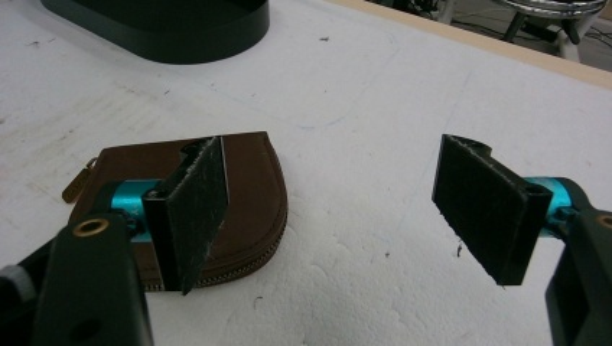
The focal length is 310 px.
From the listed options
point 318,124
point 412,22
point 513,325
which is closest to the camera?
point 513,325

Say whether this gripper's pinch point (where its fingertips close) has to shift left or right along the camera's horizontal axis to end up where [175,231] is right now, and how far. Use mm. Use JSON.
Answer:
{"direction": "left", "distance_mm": 40}

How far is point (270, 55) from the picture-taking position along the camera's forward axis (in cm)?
29.4

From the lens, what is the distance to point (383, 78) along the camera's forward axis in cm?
27.6

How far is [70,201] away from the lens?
18.7 centimetres

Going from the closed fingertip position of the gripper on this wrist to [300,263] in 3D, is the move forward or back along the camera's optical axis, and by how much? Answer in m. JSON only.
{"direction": "forward", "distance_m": 0.056}

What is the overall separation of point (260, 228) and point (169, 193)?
0.080 m

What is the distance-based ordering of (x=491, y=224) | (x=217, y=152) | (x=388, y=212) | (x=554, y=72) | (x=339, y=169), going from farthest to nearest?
(x=554, y=72)
(x=339, y=169)
(x=388, y=212)
(x=217, y=152)
(x=491, y=224)

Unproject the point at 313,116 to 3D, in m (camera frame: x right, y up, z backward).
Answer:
(0.006, 0.044, -0.243)

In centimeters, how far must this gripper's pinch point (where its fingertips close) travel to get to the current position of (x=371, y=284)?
7.6

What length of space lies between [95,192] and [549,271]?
242mm

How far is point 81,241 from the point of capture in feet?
0.206

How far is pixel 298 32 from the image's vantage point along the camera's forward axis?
0.324m

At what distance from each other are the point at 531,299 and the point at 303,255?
0.390 ft

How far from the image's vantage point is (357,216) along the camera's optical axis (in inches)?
7.38

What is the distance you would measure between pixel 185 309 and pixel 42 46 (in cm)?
30.2

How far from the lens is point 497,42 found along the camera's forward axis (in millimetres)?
332

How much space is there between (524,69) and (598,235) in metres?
0.290

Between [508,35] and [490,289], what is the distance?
40.52 inches

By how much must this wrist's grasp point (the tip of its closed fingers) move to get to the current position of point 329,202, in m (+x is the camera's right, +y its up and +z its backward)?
(0.006, -0.012, -0.081)

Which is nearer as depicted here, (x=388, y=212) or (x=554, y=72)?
(x=388, y=212)

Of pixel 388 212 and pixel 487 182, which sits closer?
pixel 487 182

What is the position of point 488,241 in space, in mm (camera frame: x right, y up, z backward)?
(50, -19, -85)

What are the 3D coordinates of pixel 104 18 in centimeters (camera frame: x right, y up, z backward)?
(-17.9, 13.8, -27.7)

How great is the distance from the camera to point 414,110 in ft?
0.822

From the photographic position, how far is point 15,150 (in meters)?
0.214

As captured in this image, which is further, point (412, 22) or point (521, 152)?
point (412, 22)
